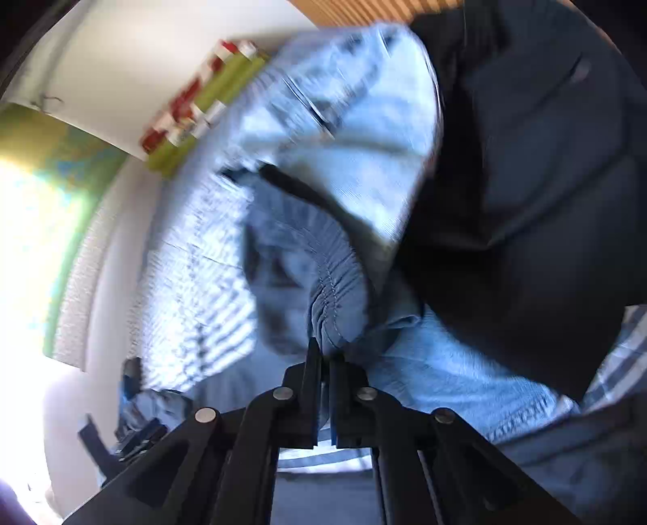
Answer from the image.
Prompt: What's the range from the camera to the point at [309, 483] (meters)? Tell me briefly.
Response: Maybe 0.171 m.

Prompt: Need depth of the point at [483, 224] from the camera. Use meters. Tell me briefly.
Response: About 0.099 m from the camera.

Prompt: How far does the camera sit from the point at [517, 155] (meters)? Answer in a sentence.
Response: It's roughly 0.075 m from the lens.

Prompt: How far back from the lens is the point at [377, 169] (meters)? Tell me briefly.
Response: Roughly 0.117 m.

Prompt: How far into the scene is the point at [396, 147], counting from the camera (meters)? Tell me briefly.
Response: About 0.115 m from the camera.

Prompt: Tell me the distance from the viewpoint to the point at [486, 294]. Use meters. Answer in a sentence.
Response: The point at [486, 294] sits about 0.098 m away.

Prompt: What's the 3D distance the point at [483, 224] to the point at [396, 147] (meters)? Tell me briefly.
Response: approx 0.059 m

